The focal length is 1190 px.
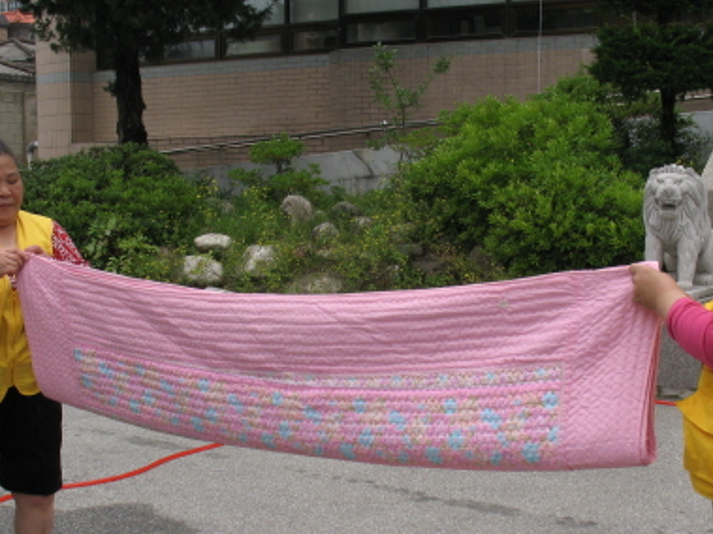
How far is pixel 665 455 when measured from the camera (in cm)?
664

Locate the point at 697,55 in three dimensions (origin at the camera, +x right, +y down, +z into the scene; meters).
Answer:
(2.97, -1.84, 10.54)

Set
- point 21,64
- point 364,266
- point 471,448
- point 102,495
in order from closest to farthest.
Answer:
point 471,448, point 102,495, point 364,266, point 21,64

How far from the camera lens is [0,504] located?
5.92 meters

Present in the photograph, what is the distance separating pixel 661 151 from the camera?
10.9 metres

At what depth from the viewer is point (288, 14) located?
1711cm

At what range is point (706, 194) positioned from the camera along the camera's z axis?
8.70 m

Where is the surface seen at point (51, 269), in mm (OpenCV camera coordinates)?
(-1045, 11, 4084)

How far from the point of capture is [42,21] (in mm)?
13554

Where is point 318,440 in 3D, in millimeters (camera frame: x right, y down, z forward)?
(-112, 519, 3518)

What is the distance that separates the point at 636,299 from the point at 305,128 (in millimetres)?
13960

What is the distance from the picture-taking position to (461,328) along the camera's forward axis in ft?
10.9

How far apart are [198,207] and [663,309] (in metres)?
9.43

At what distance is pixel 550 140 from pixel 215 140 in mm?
8163

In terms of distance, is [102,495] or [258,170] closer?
[102,495]

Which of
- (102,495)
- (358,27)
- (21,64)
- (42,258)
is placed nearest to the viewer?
(42,258)

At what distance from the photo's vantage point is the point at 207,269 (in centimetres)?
1065

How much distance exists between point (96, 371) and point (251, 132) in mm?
13322

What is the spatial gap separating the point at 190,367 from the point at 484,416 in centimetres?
104

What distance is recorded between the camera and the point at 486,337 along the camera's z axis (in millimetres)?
3296

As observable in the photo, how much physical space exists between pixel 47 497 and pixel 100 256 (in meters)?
7.05

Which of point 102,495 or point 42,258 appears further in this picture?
point 102,495

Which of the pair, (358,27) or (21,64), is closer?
(358,27)
